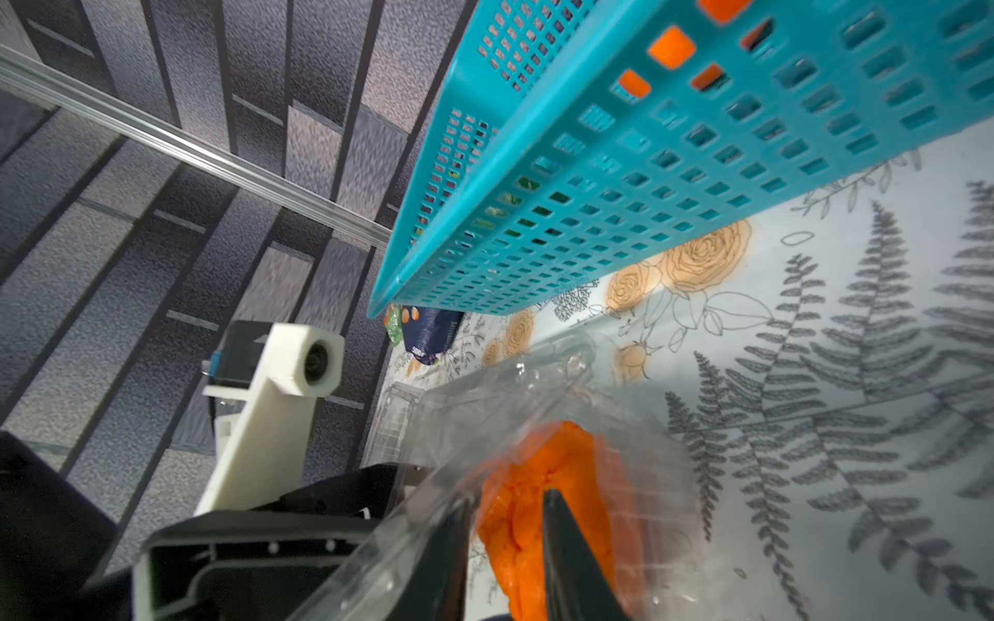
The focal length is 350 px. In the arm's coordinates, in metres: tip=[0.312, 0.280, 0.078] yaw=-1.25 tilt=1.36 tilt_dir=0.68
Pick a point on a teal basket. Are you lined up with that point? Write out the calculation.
Teal basket: pixel (650, 145)
Going straight down, the gripper lands at: (670, 538)
Error right in the picture ≈ 0.072 m, ignoring height (the point only appears left of the landing spot because of the viewpoint)
Error up in the picture ≈ 0.073 m
Picture right, in the arm's axes = (cos(yaw), sin(yaw)) = (cos(-1.25), sin(-1.25)) = (0.315, -0.949)
Picture up, in the arm's axes = (-sin(yaw), cos(yaw)) = (0.949, 0.315)
Move = error right × picture right + error up × picture up = 0.072 × (0.315, -0.949) + 0.073 × (0.949, 0.315) = (0.092, -0.045) m
Goal = tip + move = (0.312, 0.280) + (0.092, -0.045) = (0.404, 0.235) m
Length of the move = √(0.092² + (-0.045)²) = 0.102 m
Lined up (within 0.02 m)? 0.102 ≥ 0.02, so no
